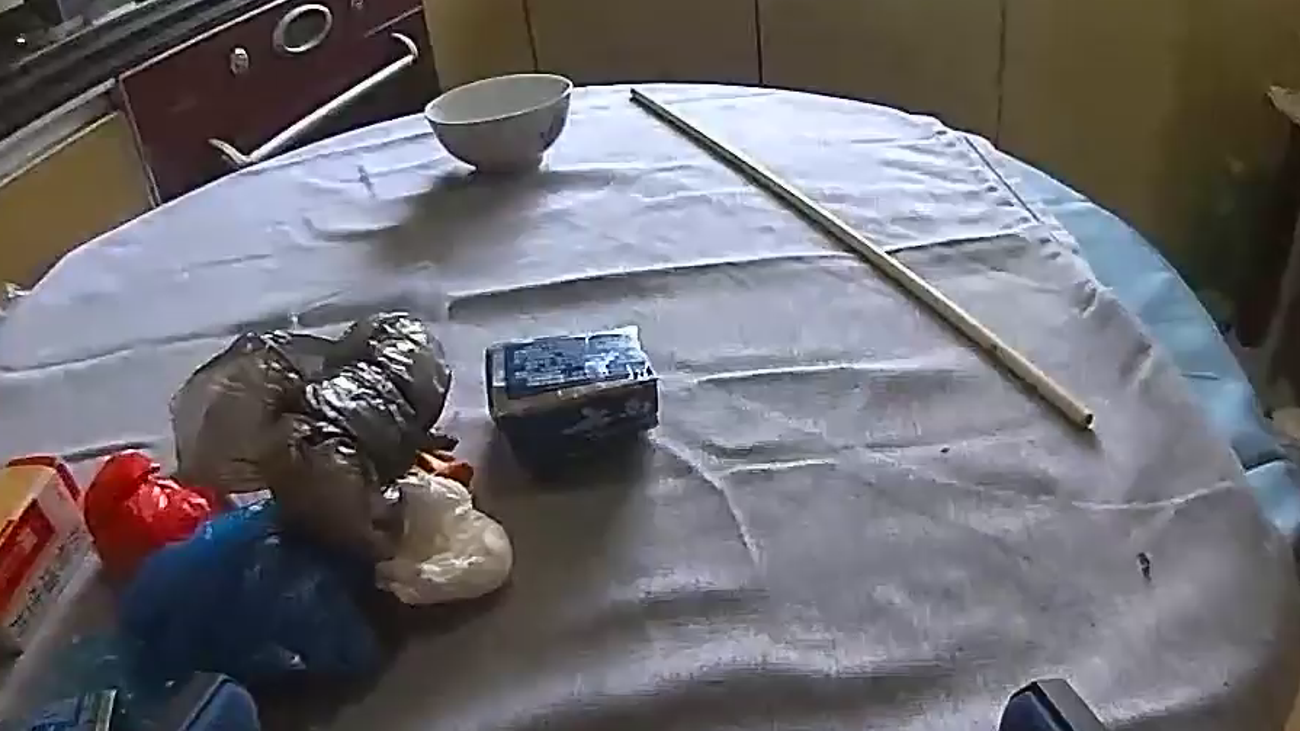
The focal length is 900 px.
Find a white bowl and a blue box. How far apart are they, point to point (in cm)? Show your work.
White bowl: at (498, 125), depth ~ 63.9 cm
Blue box: at (562, 400), depth ~ 37.0 cm
Gap across the image ~ 22.1 cm
Depth gap = 63.9 - 37.0 = 26.9 cm
Distance = sqrt(gap across the image**2 + depth gap**2) = sqrt(22.1**2 + 26.9**2) = 34.8 cm
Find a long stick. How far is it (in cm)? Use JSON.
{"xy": [901, 276], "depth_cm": 52.7}
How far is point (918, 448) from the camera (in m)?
0.40
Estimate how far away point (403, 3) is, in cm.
121.3
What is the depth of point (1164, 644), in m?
0.28
